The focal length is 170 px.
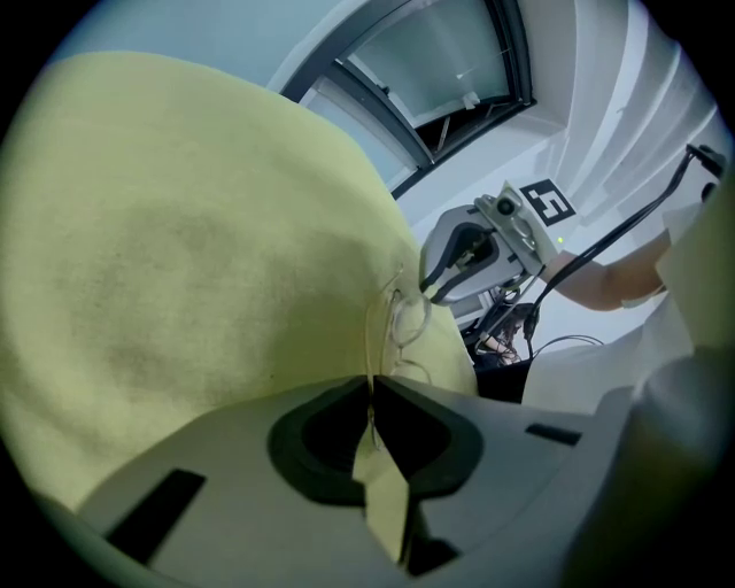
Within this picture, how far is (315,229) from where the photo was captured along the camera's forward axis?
140 mm

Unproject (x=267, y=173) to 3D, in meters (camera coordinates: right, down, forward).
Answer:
(-0.088, -0.106, 0.125)

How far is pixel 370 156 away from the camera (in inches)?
33.07

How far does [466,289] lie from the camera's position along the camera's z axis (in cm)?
12.5

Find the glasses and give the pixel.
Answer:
(402, 316)

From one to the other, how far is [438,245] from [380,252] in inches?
3.25

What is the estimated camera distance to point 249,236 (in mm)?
93

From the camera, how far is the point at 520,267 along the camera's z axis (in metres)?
0.131

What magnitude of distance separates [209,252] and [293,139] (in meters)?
0.228

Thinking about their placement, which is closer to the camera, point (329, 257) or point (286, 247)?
point (286, 247)

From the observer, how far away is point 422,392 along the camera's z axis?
8.0cm

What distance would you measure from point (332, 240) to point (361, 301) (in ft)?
0.199

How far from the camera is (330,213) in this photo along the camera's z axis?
167 millimetres

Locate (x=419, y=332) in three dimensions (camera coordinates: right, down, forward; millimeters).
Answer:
(59, 44, 181)

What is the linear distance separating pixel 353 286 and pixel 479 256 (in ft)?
0.474

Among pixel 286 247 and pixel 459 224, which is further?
pixel 459 224

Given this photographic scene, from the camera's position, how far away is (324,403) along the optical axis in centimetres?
7.1

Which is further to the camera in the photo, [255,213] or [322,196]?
[322,196]
